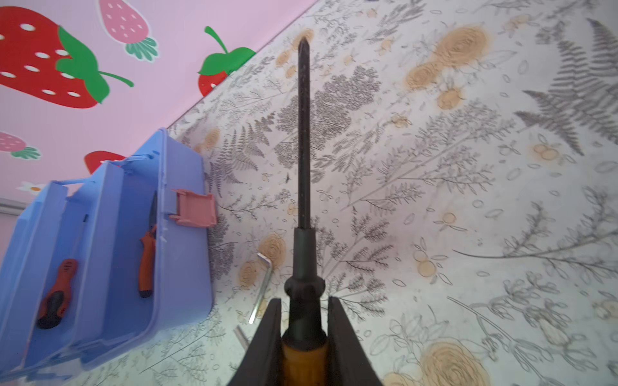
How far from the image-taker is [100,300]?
249 mm

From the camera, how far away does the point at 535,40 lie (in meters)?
0.183

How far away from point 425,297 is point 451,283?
2.2cm

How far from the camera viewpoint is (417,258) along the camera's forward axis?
0.179 m

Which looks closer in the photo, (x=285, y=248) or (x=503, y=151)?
(x=503, y=151)

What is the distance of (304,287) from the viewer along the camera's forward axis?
85 millimetres

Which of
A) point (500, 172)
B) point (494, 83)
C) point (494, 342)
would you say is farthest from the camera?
point (494, 83)

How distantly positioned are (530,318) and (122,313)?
0.435 metres

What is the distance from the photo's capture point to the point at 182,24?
37.3cm

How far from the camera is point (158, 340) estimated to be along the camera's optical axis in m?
0.301

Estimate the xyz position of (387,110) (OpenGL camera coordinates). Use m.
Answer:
(0.088, 0.078, -0.233)

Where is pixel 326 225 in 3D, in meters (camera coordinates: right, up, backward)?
(0.022, -0.037, -0.227)

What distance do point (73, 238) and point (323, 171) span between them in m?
0.403

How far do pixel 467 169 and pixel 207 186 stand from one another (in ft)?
1.115

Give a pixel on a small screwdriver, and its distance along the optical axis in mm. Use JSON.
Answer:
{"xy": [56, 290], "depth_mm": 293}

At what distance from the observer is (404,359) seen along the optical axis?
0.536 feet

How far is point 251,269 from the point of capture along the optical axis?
0.258 meters

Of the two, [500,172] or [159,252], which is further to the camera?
[159,252]
